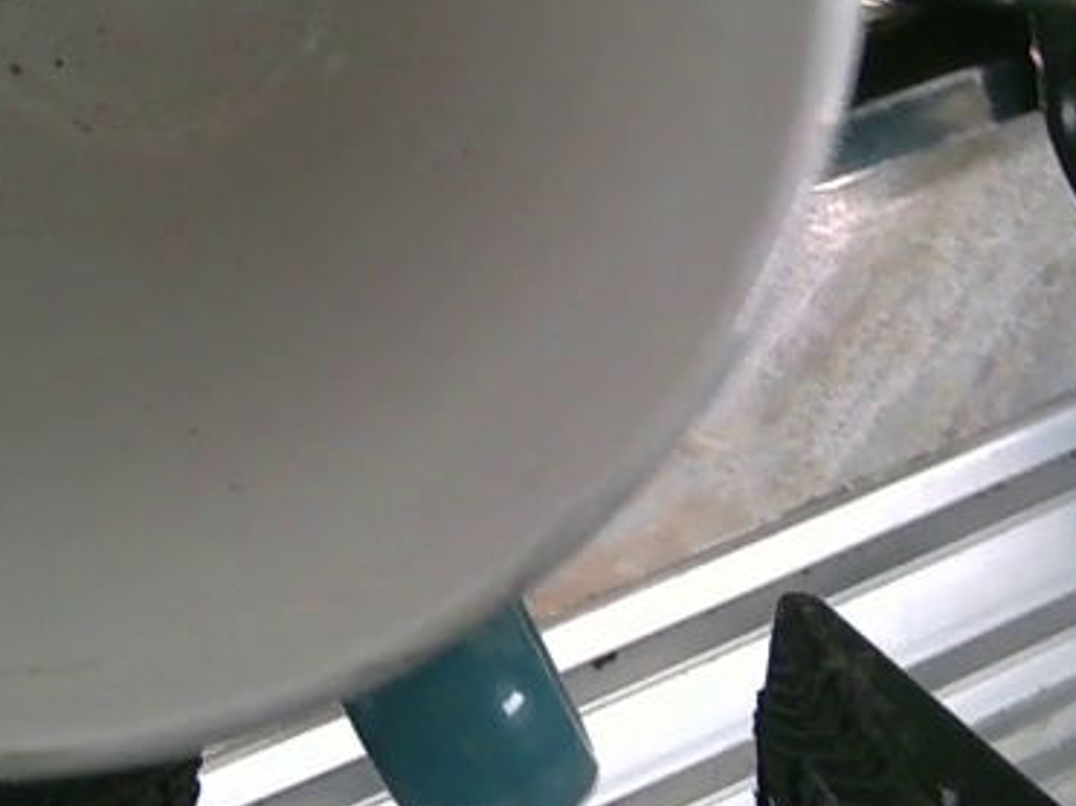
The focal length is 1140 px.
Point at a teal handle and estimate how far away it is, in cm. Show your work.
Location: (474, 743)
Edge pixels: (393, 799), (566, 693)
Size in the image = sqrt((566 - 393)^2 + (799 - 693)^2) = 203 px
Physical size ≈ 1.6 cm
Depth = focal length * physical size / size in the image = 1140 * 1.6 / 203 = 9.0 cm
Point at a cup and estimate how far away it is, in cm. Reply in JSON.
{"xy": [123, 123], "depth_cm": 14.3}
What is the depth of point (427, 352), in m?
0.08
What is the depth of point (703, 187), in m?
0.06
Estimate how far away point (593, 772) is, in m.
0.09
